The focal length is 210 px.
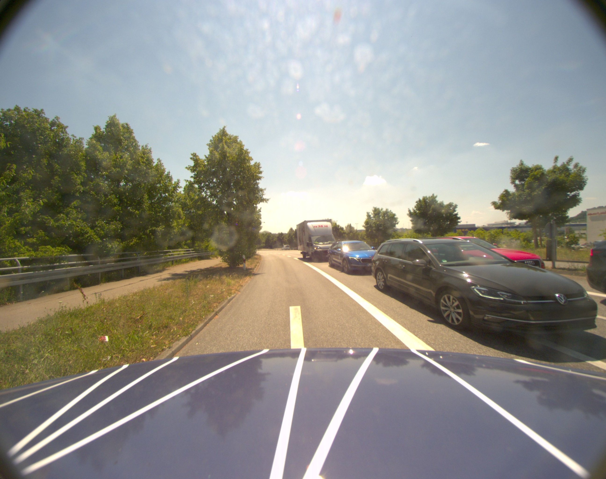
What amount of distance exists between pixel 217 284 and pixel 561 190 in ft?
87.5

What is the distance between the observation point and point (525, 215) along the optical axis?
19.7 metres

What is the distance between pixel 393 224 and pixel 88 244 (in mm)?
41326

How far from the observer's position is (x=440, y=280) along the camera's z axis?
12.1ft

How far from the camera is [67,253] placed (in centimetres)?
753

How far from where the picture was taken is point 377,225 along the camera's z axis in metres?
43.2

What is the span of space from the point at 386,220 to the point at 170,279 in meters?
38.9

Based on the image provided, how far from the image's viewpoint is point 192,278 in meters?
9.80

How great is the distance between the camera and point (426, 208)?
33.0m

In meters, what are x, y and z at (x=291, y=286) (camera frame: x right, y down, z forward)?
(-0.46, 1.68, 7.96)

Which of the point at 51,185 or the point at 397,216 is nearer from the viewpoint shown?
the point at 51,185

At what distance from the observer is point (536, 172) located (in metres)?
19.3

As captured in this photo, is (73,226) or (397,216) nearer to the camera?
(73,226)

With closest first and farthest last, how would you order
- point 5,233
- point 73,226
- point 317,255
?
point 5,233, point 73,226, point 317,255

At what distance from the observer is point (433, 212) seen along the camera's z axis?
32126 millimetres

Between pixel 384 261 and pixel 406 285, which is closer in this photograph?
pixel 406 285

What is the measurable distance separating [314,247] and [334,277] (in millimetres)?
6448

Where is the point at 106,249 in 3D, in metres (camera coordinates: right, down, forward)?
(-8.41, 0.31, 9.06)

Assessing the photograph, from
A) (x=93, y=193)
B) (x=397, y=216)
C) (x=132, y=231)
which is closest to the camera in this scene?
(x=93, y=193)

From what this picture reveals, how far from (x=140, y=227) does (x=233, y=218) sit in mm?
5064

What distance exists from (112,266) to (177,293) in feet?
16.1

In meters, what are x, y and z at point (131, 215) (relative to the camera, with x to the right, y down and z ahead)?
(-8.67, -1.33, 10.71)

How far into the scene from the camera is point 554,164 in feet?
61.9
